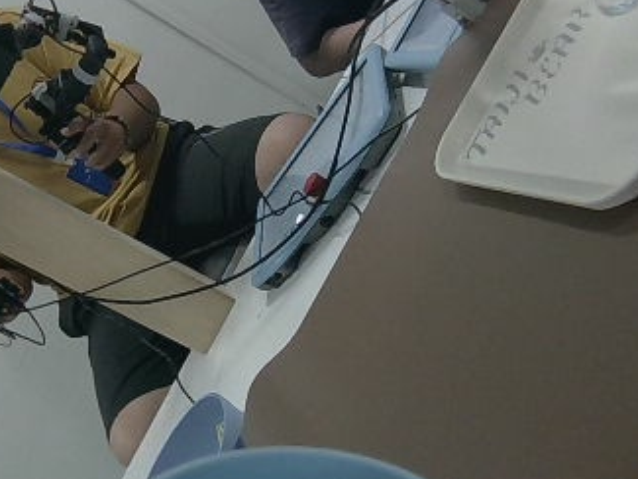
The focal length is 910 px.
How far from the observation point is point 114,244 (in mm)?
1252

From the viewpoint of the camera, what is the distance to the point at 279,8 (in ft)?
5.044

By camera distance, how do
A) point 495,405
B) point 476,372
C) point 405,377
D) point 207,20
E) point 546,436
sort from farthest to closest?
point 207,20 → point 405,377 → point 476,372 → point 495,405 → point 546,436

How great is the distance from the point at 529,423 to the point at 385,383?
14.2 centimetres

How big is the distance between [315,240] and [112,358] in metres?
0.577

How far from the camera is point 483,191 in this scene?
1.783 feet

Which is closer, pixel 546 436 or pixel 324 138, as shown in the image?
pixel 546 436

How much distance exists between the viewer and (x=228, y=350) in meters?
1.204

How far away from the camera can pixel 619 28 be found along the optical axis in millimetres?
499

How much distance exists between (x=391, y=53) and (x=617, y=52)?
0.636 m

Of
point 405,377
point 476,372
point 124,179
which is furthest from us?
point 124,179

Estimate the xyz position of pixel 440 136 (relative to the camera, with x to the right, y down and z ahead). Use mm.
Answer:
(83, -71, 644)

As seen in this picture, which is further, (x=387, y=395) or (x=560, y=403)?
(x=387, y=395)

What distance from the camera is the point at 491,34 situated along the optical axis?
0.645m

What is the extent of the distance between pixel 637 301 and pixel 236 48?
2259 millimetres

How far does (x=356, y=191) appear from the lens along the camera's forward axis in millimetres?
1051

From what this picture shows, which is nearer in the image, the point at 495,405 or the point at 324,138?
the point at 495,405

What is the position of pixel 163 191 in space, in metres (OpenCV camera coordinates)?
(-0.282, -0.088, 1.646)

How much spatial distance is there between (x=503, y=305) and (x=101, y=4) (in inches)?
85.76

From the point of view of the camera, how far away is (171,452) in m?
0.891

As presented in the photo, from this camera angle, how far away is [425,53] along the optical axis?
100.6cm

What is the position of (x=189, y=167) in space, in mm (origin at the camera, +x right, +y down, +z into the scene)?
(-227, -126, 1590)

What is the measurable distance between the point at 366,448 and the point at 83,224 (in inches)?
32.05
